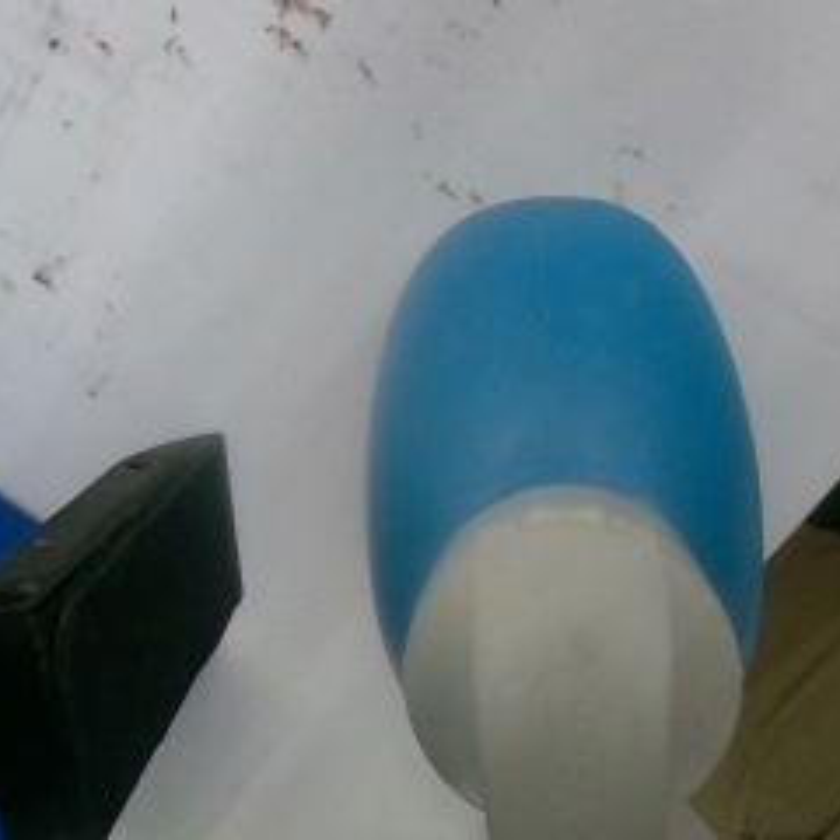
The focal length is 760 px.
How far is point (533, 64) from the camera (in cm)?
23.4
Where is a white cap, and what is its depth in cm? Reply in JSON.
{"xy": [568, 656], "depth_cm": 6.4}
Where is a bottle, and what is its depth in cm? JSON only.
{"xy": [565, 519], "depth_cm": 7.2}
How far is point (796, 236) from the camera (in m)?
0.238
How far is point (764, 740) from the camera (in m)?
0.368
